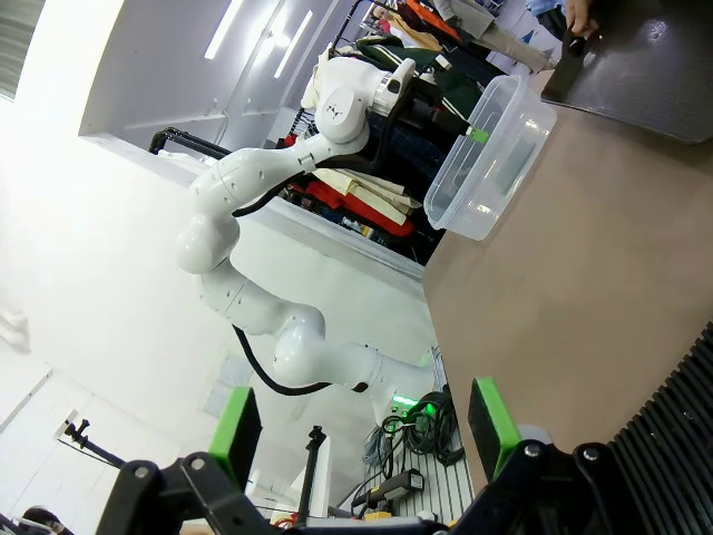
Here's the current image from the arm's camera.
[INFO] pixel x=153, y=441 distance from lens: 244 cm
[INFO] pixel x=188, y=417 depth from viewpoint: 242 cm
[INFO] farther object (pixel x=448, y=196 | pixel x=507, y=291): Pixel x=448, y=196
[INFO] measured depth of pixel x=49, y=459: 182 cm
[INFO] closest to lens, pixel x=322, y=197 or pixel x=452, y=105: Pixel x=452, y=105
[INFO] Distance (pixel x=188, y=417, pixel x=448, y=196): 234 cm
